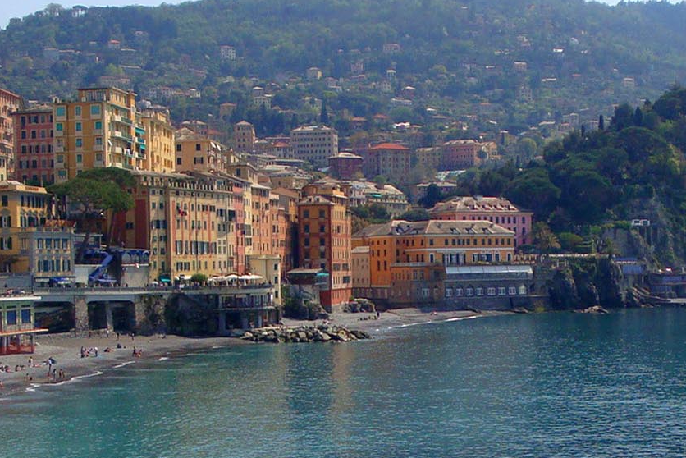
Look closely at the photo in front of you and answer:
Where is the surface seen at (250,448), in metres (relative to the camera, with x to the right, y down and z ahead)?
(-4.50, 10.70, 60.61)

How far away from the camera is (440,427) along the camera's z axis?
2648 inches

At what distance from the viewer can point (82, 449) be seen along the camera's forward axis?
60002 millimetres

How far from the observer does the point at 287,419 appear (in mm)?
70424

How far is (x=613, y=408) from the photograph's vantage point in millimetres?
74249

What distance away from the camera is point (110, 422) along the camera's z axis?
68.4 metres

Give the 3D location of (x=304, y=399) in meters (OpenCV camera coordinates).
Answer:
(-2.47, 10.80, 78.94)

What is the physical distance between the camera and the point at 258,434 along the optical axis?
64.6 meters

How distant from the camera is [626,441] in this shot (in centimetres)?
6244

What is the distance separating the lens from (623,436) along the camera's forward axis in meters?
64.0

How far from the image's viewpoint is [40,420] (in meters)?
68.9
